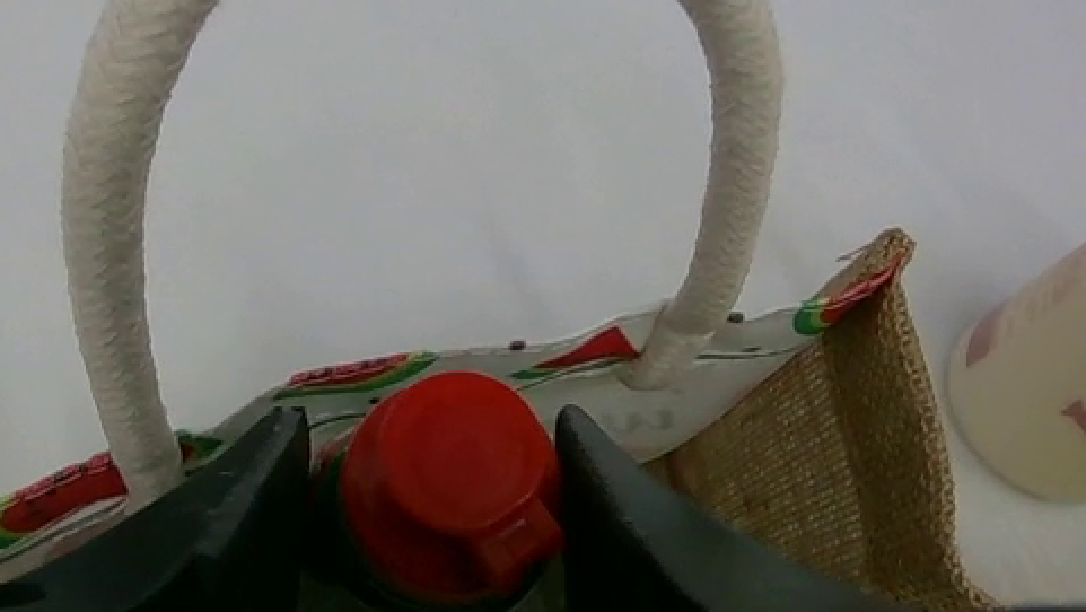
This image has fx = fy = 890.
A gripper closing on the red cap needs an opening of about 0.03 m.
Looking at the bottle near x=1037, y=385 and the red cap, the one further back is the bottle.
